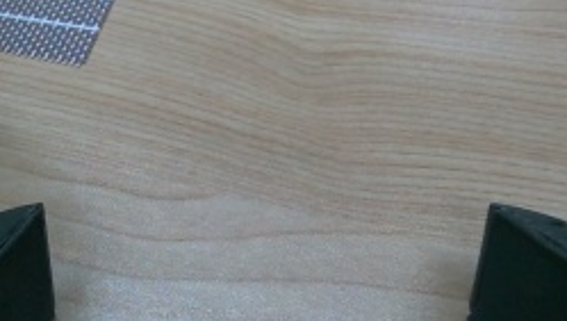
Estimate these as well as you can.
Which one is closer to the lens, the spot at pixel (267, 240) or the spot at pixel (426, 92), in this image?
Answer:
spot at pixel (267, 240)
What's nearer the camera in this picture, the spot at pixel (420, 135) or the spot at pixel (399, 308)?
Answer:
spot at pixel (399, 308)
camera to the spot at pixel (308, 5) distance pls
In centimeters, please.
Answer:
15
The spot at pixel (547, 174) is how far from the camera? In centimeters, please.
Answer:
12
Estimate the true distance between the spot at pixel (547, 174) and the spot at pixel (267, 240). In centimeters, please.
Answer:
7
